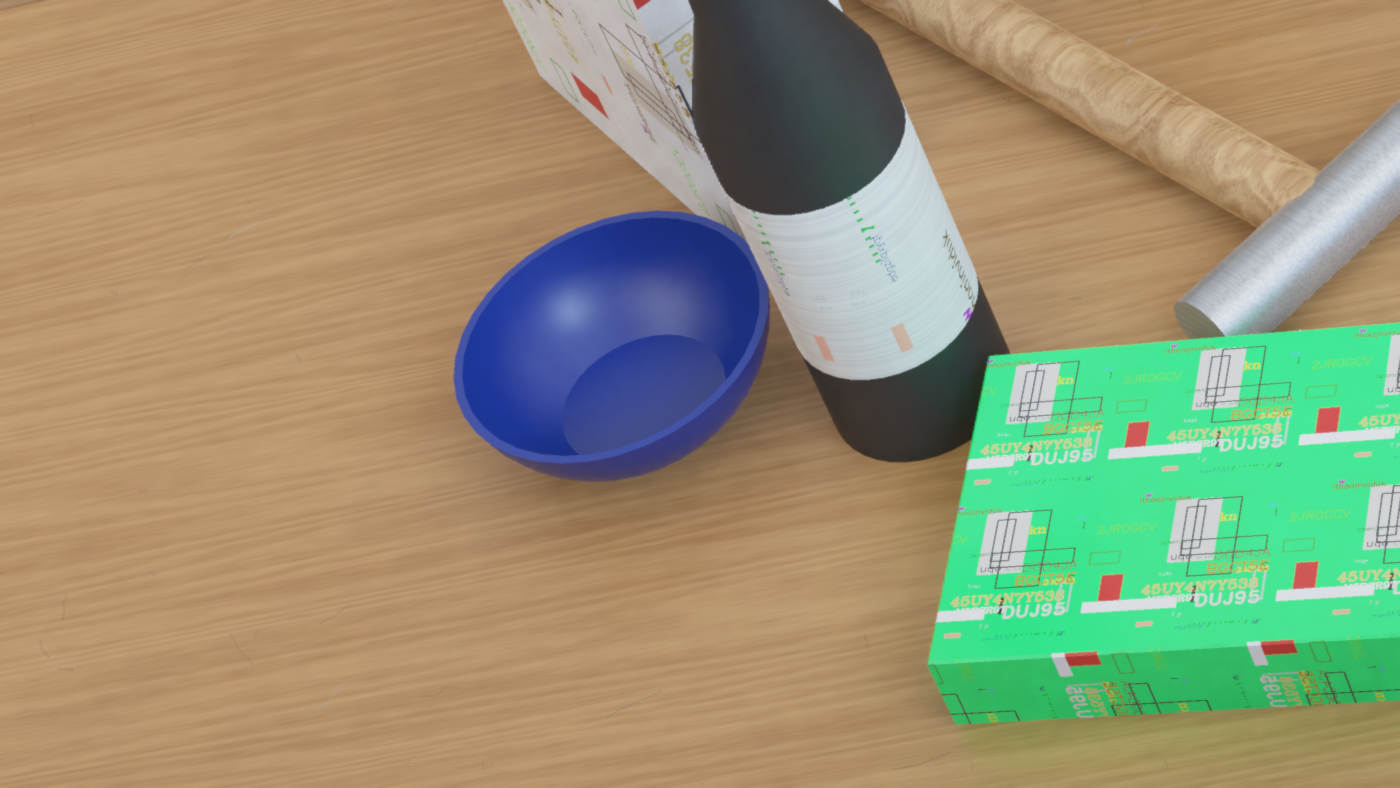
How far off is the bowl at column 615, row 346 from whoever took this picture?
Estimated at 5.5 ft.

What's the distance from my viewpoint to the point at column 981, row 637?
The depth is 5.0 ft.

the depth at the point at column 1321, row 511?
I'd say 4.9 ft.

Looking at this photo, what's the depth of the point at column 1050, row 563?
Approximately 5.0 ft.

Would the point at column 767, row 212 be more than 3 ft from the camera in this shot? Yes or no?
yes

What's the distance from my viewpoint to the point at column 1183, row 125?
Close to 5.4 ft.

